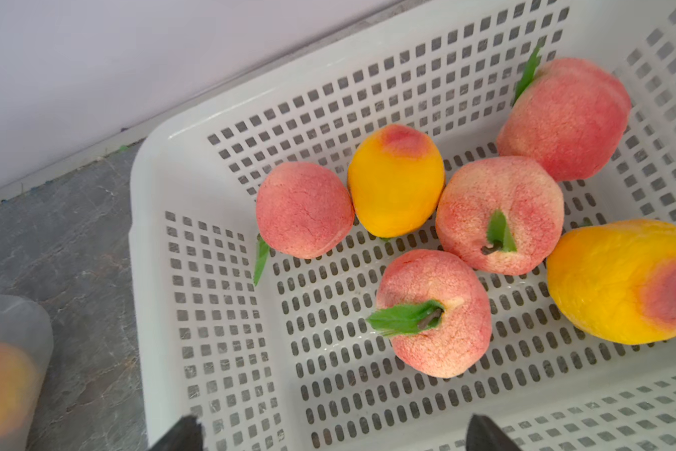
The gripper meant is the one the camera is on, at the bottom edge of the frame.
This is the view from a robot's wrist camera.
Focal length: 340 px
State the gripper-frame displacement from the fingertips to the white basket near (159, 162). Roughly is fine. Reply in plain English.
Expressed in the hand's own frame, the displacement to the white basket near (159, 162) is 114 mm left, 35 mm up and 157 mm forward.
